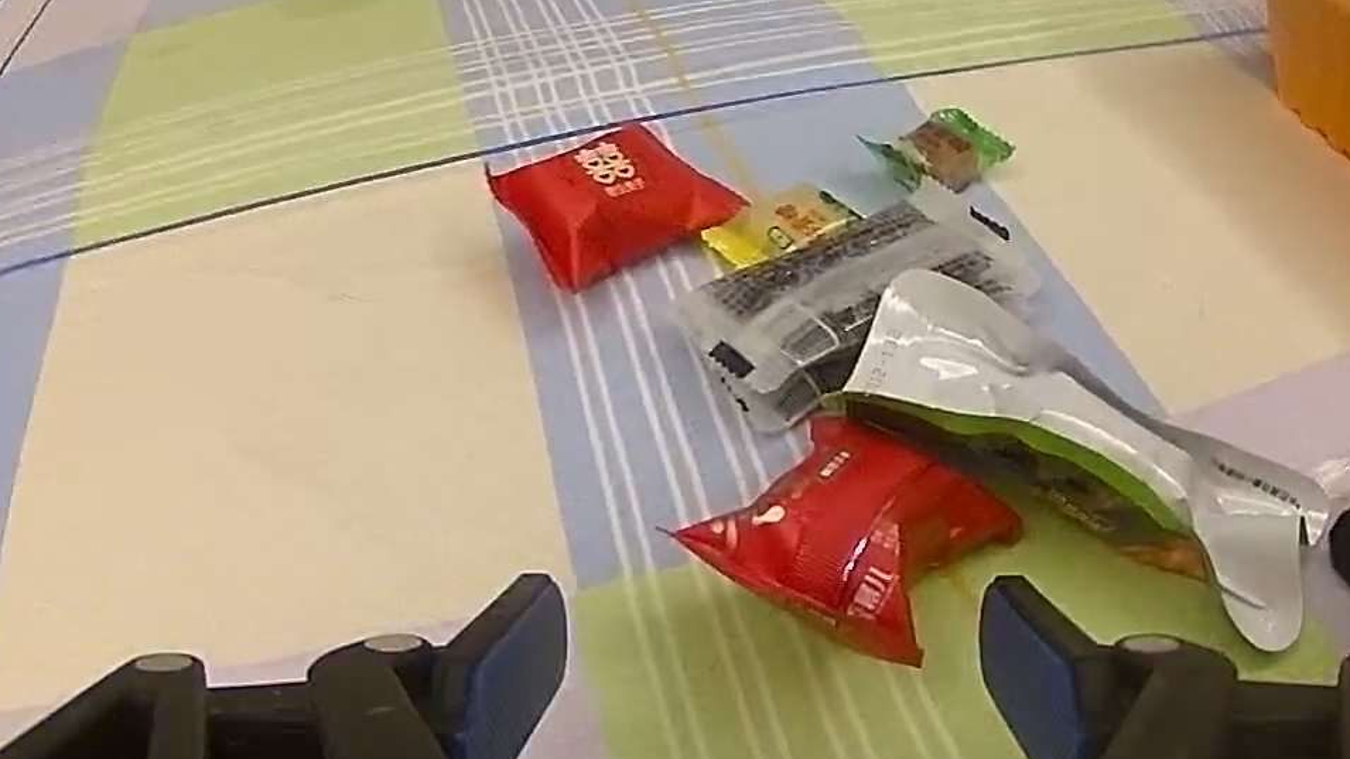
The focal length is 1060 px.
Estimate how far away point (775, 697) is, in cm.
19.7
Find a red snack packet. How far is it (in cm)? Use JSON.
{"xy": [594, 207], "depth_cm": 27.5}
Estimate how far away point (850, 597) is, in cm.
18.2
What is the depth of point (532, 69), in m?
0.374
